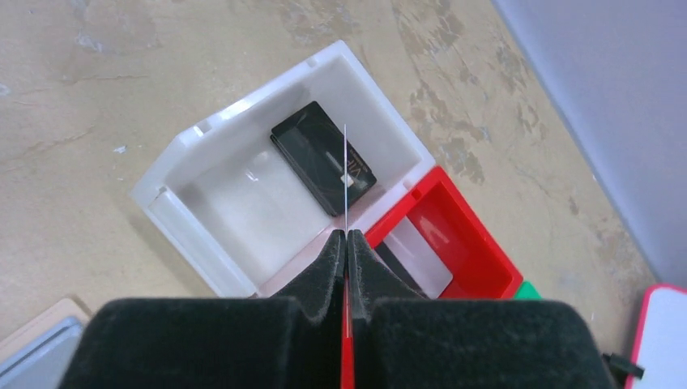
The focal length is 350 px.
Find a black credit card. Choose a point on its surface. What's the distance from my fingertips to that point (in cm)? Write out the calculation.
Where the fingertips would meet: pixel (346, 236), depth ≈ 15.0 cm
Black credit card: pixel (306, 137), depth ≈ 30.9 cm
Forward = object depth - fingertip depth = 30.9 - 15.0 = 15.9 cm
Right of the fingertips ≈ -3.7 cm
Down from the fingertips ≈ -7.0 cm
Straight-line distance = √(forward² + right² + down²) = √(15.9² + (-3.7)² + (-7.0)²) = 17.8 cm
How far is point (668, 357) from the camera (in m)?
0.390
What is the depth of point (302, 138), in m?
0.308
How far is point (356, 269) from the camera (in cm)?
9.8
